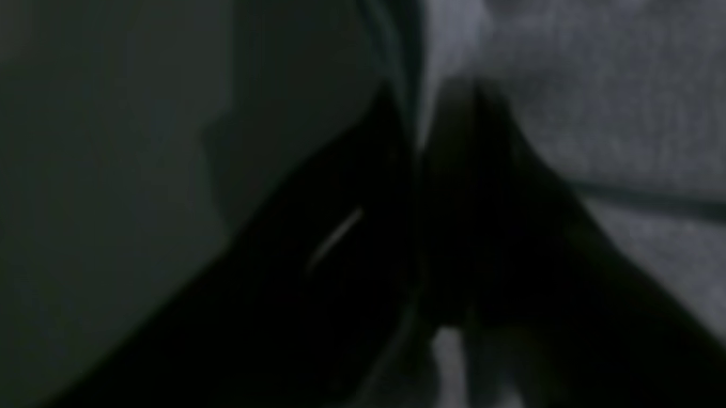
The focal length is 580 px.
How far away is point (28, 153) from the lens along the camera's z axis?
12.2 centimetres

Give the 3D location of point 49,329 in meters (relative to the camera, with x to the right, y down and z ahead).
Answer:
(-0.061, 0.024, 0.125)

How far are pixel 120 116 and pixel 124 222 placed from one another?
0.83 inches

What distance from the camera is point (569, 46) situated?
4.71 inches

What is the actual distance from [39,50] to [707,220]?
0.492ft

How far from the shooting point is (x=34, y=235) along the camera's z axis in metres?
0.124

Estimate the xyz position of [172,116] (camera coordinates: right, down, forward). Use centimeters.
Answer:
(-3.8, -1.8, 12.2)

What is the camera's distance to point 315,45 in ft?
0.389

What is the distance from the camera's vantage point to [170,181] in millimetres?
123

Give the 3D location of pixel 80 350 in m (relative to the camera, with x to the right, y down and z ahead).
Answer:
(-0.055, 0.028, 0.126)

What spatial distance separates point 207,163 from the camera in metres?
0.123

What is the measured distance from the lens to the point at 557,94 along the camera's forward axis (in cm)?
12.0

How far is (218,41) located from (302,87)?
0.019 meters

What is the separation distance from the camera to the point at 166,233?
0.124m

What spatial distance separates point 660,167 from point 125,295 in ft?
0.384

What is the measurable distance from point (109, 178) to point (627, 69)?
0.364 ft

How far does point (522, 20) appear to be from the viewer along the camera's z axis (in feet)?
0.389

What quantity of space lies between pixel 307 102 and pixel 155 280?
47mm
